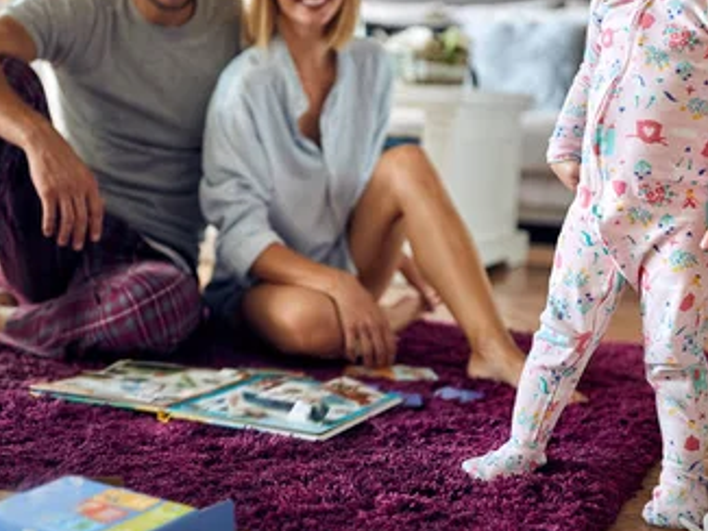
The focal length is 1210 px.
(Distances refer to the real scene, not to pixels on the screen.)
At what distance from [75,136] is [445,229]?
2.40 feet

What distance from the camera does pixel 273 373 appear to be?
1.97 metres

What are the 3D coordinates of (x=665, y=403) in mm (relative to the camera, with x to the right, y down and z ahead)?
(363, 161, 1420)

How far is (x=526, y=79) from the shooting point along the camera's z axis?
14.8ft

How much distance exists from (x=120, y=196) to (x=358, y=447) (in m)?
0.84

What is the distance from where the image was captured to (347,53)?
2208mm

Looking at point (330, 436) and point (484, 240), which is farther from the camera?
point (484, 240)

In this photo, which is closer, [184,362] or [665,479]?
[665,479]

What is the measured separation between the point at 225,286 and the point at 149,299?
0.26 metres

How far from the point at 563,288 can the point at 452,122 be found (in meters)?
1.99

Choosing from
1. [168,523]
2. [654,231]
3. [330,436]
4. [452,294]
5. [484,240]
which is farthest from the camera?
[484,240]

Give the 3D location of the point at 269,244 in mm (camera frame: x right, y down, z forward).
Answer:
(-147, -36, 2078)

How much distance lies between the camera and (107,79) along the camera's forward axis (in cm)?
217

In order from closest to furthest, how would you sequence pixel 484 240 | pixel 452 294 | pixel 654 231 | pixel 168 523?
pixel 168 523
pixel 654 231
pixel 452 294
pixel 484 240

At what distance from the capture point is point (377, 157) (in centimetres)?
227

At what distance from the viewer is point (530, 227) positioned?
15.9 feet

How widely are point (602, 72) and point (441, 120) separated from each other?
6.44 ft

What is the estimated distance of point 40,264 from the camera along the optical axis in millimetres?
2121

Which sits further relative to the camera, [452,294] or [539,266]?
[539,266]

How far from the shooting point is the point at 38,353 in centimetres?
212

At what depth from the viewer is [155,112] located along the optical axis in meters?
2.20

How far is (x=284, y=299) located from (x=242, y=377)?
0.20 m

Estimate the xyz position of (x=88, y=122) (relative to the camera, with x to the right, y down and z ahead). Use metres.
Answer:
(-0.50, -0.27, 2.23)
